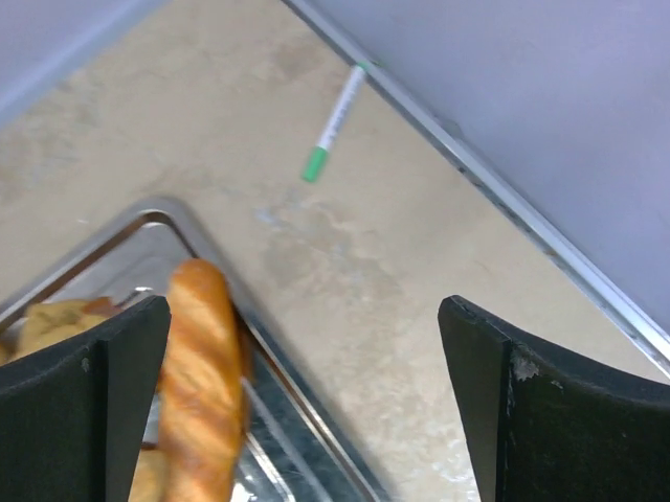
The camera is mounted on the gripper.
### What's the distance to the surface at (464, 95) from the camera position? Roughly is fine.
39 cm

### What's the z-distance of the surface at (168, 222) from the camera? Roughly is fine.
40 cm

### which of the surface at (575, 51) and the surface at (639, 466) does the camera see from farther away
The surface at (575, 51)

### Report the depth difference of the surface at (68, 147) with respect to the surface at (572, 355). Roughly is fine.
33 cm

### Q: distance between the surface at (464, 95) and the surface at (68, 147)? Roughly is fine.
37 cm

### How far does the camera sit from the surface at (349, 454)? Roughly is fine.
34 cm

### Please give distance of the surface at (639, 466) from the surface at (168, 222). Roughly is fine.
39 cm

